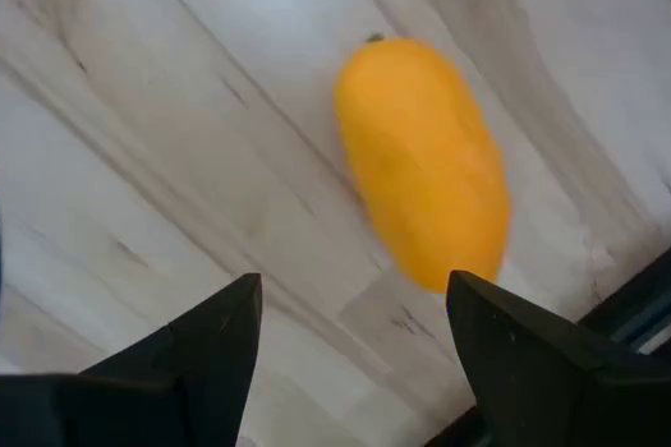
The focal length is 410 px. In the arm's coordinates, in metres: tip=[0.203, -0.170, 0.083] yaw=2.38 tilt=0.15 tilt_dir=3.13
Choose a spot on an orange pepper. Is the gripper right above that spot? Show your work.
Orange pepper: pixel (424, 160)
Going straight down, the gripper lands at: (319, 209)
Offset right in the image ≈ 0.037 m
Offset up in the image ≈ 0.028 m
Image right, in the arm's axes = (cos(yaw), sin(yaw)) = (cos(2.38), sin(2.38)) = (-0.724, 0.690)
Image up, in the arm's axes = (-sin(yaw), cos(yaw)) = (-0.690, -0.724)
Move = offset right × image right + offset up × image up = 0.037 × (-0.724, 0.690) + 0.028 × (-0.690, -0.724) = (-0.046, 0.005) m
Goal = tip + move = (0.203, -0.170) + (-0.046, 0.005) = (0.157, -0.165) m
Length of the move = √((-0.046)² + 0.005²) = 0.046 m
Lined up (within 0.02 m)? 0.046 ≥ 0.02, so no
